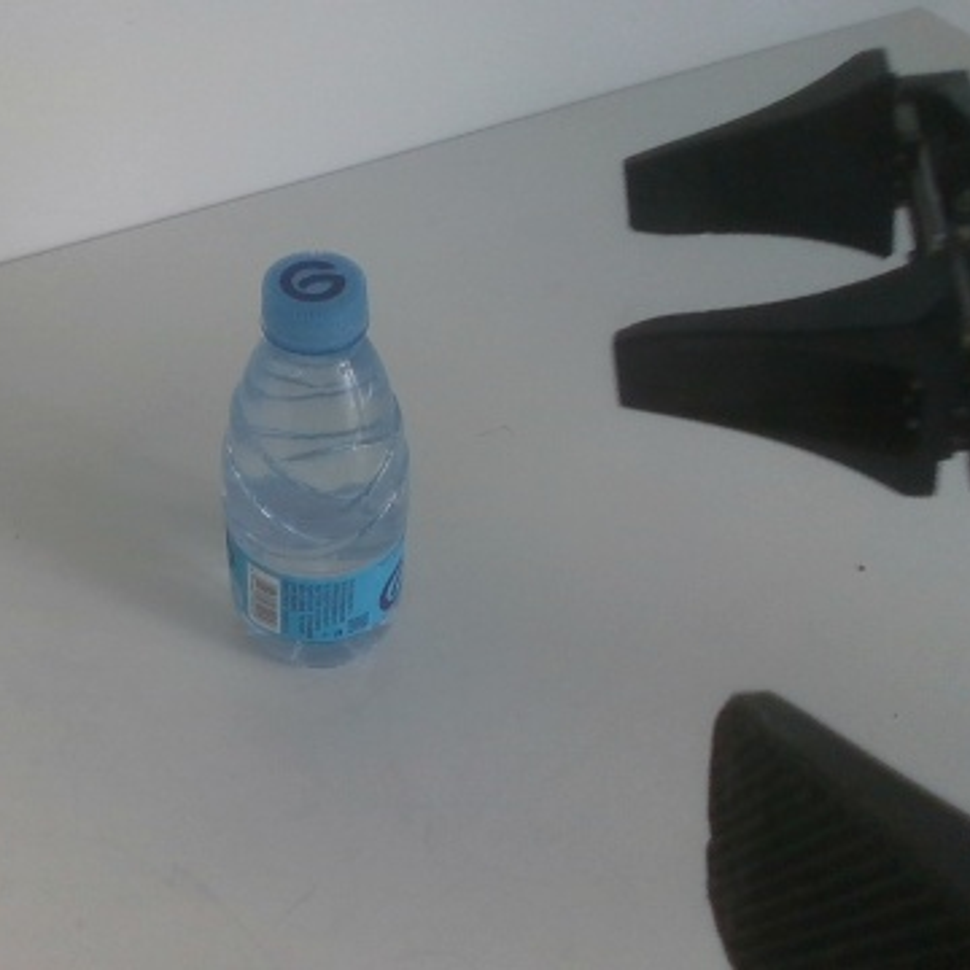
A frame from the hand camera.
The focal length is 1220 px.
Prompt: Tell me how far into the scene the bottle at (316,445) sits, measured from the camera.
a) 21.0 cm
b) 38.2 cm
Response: b) 38.2 cm

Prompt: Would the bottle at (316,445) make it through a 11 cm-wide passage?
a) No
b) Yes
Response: b) Yes

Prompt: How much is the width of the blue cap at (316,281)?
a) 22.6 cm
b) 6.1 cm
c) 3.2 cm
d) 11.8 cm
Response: c) 3.2 cm

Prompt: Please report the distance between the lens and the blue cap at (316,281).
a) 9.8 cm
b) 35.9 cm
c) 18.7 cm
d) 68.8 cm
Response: b) 35.9 cm

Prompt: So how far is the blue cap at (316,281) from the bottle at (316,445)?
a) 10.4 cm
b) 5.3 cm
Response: b) 5.3 cm

